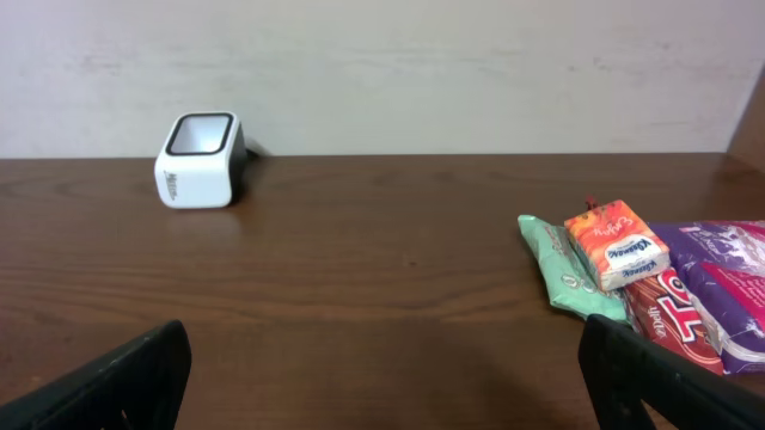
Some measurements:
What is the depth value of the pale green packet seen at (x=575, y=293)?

Around 31.2 cm

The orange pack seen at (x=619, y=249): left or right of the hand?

Right

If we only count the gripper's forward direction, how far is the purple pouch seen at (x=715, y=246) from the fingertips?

Around 20.5 cm

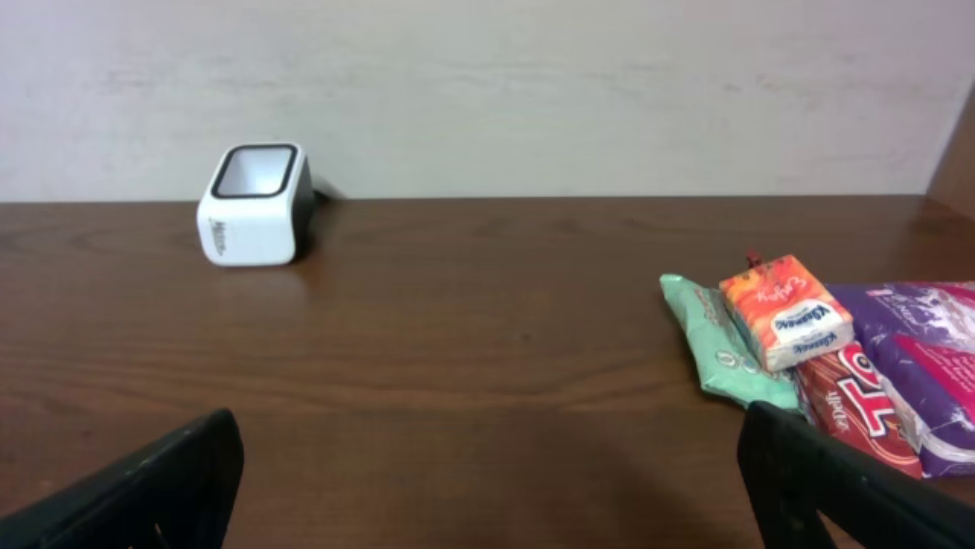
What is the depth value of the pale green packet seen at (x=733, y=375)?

Around 31.1 cm

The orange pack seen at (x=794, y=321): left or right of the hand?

Right

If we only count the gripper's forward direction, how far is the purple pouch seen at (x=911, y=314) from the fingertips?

Around 20.7 cm

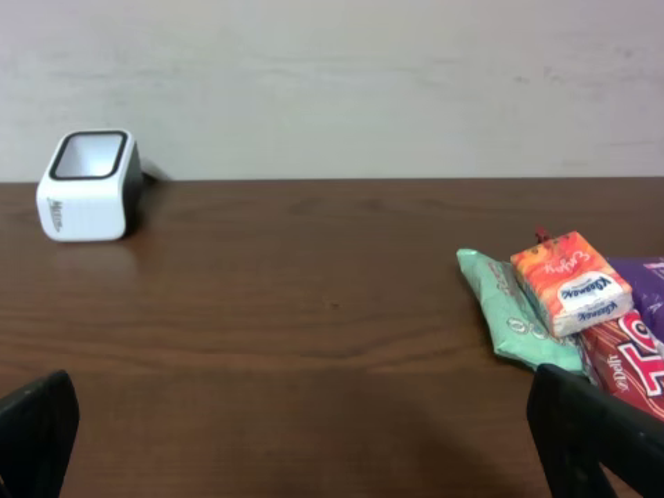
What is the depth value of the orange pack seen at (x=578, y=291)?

Around 30.6 cm

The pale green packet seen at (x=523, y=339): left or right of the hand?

Right

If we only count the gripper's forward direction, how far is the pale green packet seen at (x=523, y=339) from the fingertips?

Around 18.6 cm

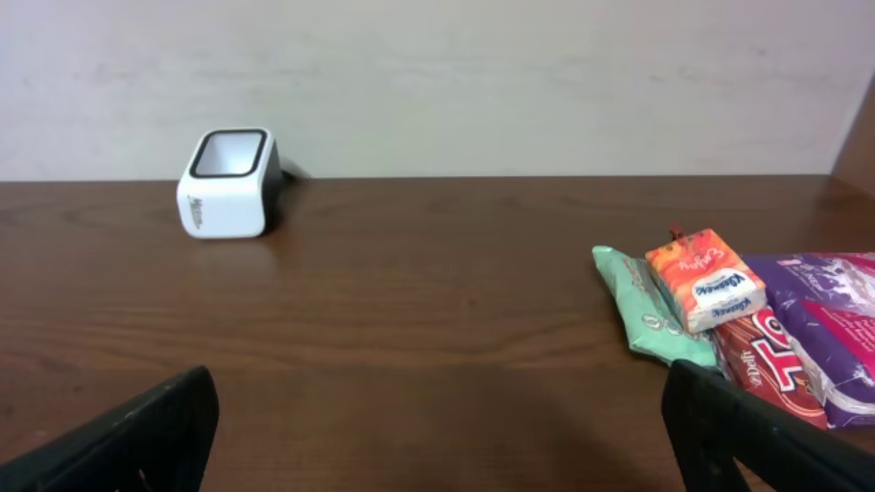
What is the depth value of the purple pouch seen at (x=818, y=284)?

Around 31.2 cm

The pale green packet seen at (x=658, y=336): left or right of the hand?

Right

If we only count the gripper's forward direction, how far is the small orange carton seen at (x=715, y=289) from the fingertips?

Around 19.4 cm

